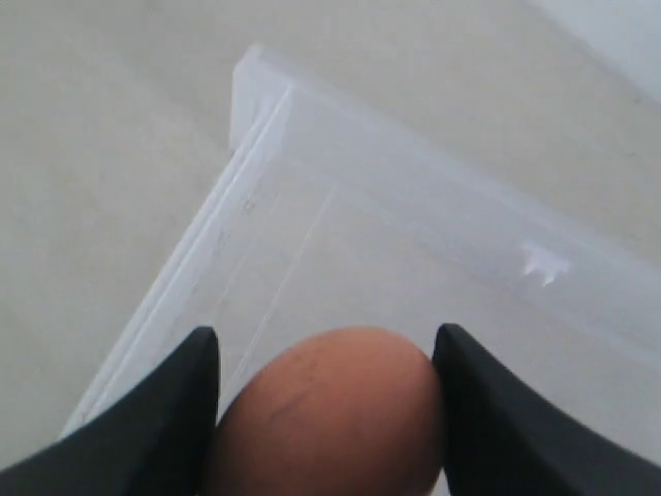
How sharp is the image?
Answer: Soft and rather blurry
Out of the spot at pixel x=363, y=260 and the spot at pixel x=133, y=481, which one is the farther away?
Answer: That would be the spot at pixel x=363, y=260.
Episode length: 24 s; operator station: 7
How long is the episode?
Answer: The episode is 24 seconds long.
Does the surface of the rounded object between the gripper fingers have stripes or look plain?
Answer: It looks mostly plain, with no stripes on it.
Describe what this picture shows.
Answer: A rounded reddish-brown object that looks like an egg sits between two black gripper fingers, above a clear plastic container on a pale surface.
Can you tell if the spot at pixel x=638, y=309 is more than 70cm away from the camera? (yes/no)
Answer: No
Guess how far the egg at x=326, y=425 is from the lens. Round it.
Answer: That's 9cm.
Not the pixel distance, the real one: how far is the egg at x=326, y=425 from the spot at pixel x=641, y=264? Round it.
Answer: Around 29cm.
